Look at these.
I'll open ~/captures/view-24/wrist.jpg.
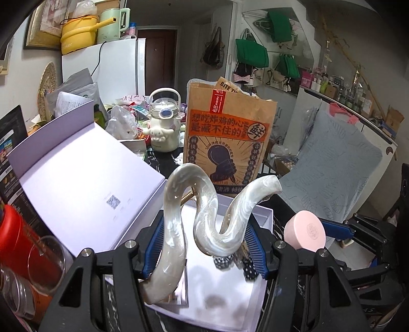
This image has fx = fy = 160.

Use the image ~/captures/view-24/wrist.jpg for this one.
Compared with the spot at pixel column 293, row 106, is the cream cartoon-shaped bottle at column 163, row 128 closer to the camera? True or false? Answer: true
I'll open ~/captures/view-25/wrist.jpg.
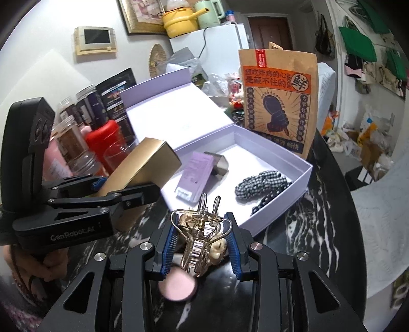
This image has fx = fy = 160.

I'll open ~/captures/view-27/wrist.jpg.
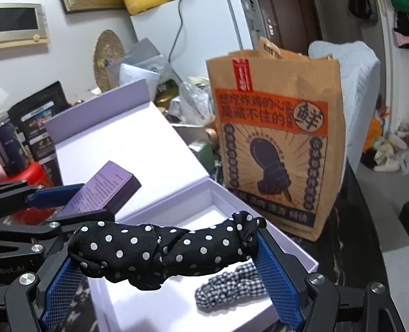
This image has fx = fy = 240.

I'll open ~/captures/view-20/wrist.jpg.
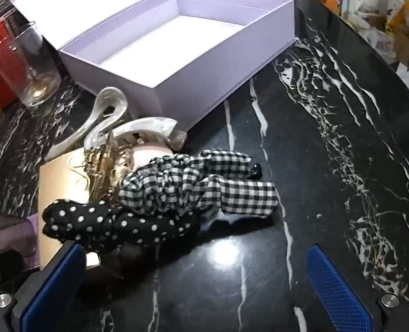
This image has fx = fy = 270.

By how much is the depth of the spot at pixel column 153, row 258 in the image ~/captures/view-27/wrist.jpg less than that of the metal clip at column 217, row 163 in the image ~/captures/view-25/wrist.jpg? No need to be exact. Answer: 0.21 metres
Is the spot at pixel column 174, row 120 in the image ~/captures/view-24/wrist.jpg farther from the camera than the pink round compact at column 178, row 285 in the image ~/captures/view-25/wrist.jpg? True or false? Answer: true
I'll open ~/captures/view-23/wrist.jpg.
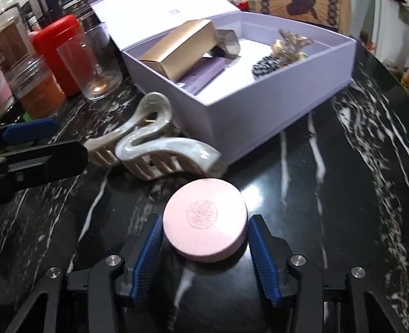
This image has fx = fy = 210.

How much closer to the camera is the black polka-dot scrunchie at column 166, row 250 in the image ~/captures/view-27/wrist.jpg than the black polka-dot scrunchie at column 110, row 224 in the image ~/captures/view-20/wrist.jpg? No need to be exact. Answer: 0.05 metres
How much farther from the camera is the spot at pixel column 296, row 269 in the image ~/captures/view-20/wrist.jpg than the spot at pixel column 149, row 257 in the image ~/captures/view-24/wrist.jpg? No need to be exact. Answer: 0.08 metres
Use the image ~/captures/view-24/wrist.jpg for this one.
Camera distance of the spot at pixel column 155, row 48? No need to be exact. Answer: 2.61 metres
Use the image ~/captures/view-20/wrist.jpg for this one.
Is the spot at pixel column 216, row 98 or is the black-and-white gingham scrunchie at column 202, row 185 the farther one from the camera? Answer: the spot at pixel column 216, row 98
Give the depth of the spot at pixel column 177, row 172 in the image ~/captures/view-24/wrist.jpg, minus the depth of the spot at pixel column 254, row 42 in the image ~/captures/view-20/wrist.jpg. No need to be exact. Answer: -0.16 metres
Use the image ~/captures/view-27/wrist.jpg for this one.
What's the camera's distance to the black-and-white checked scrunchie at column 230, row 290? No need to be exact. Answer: 0.23 metres
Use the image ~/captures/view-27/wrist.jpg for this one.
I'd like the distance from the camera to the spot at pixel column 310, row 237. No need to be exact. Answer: 0.29 metres
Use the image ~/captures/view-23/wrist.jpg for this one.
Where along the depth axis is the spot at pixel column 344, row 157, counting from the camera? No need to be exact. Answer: 0.15 metres
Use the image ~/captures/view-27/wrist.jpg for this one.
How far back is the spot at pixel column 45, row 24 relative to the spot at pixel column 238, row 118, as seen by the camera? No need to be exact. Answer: 0.25 metres
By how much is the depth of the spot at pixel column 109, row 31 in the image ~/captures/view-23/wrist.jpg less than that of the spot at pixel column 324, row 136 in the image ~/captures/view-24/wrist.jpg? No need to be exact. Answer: 0.35 metres
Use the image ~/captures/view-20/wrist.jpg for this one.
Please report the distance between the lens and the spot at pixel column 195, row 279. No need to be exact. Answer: 0.16 metres
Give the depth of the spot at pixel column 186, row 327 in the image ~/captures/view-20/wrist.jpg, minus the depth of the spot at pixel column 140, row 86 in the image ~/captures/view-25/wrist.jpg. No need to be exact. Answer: -0.23 metres
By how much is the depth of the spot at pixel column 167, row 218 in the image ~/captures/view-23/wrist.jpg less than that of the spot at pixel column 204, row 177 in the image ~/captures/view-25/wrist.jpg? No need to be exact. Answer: 0.16 metres
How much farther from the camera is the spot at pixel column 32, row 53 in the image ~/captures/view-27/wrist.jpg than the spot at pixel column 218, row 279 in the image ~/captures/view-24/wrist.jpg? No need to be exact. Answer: 0.31 metres
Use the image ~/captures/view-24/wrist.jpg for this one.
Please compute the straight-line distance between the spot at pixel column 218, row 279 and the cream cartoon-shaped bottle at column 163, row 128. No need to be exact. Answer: 0.39 metres
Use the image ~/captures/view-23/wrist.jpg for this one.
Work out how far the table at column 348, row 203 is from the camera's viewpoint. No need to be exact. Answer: 0.12 metres
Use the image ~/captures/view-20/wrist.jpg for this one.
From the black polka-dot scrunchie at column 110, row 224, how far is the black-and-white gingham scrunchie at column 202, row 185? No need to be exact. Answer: 0.06 metres
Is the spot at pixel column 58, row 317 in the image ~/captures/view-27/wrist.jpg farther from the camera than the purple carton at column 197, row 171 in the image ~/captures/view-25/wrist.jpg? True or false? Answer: false
